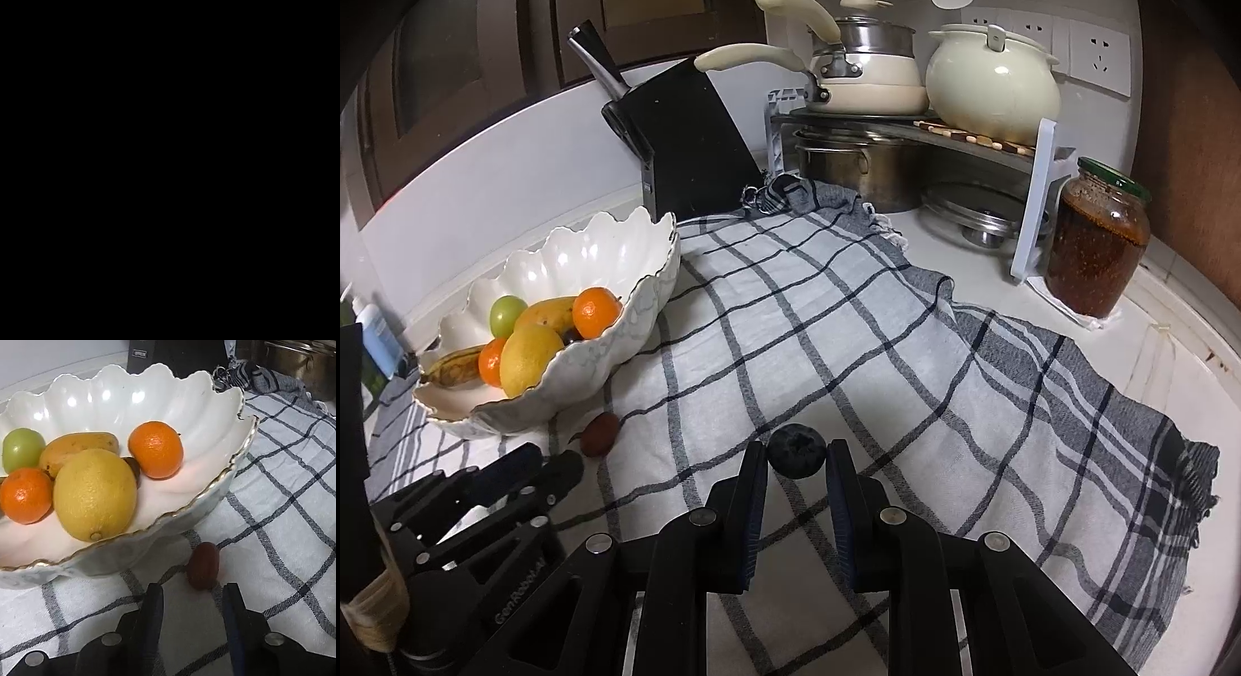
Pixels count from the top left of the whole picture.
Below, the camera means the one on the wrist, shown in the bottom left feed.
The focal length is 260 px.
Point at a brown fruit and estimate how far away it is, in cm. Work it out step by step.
Position in the image: (203, 565)
Edges: (198, 590), (205, 542)
Size in the image = √((205 − 198)² + (590 − 542)²) = 49 px
Physical size ≈ 3.1 cm
Distance = focal length × physical size ÷ size in the image = 260 × 3.1 ÷ 49 = 16.4 cm
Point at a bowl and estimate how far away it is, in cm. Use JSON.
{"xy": [94, 563], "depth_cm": 10.1}
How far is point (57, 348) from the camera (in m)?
0.310
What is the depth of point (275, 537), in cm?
18.7
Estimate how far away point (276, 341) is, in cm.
34.6
